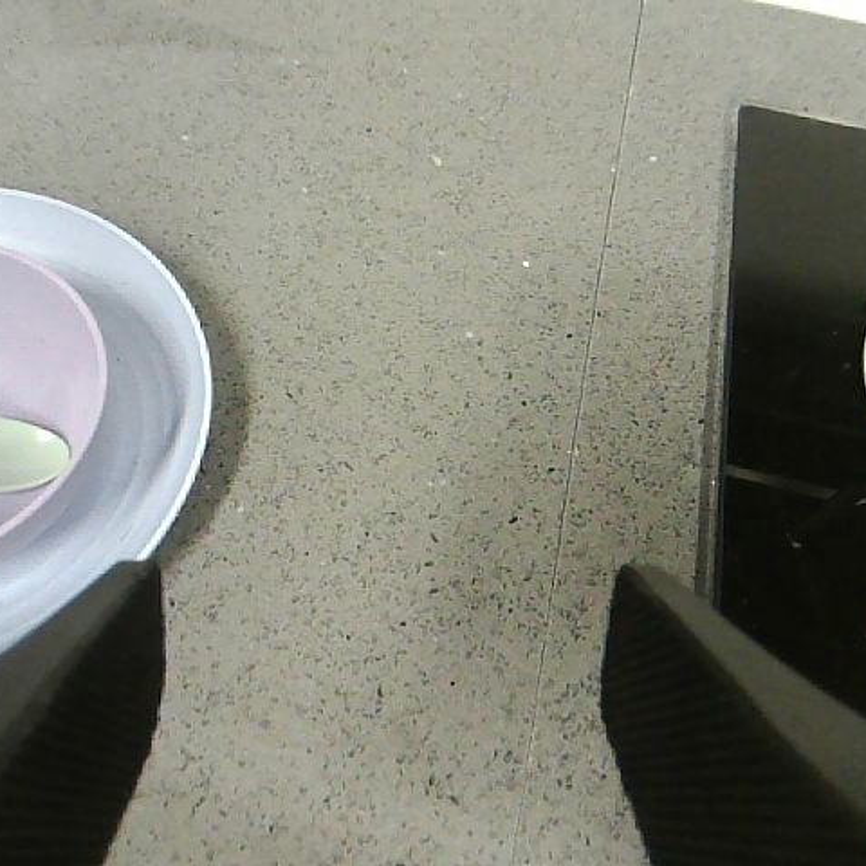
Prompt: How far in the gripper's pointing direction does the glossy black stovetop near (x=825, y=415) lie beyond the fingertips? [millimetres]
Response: For the fingertips to be even with the glossy black stovetop near (x=825, y=415), the arm must advance 263 millimetres.

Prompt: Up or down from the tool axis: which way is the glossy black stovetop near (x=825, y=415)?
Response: To aim directly at the glossy black stovetop near (x=825, y=415), the end effector must shift, in its own frame, down.

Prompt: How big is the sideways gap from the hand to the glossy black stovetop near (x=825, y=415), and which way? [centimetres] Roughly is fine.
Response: The lateral shift required before the jaws line up with the glossy black stovetop near (x=825, y=415) is 19 centimetres to the right.

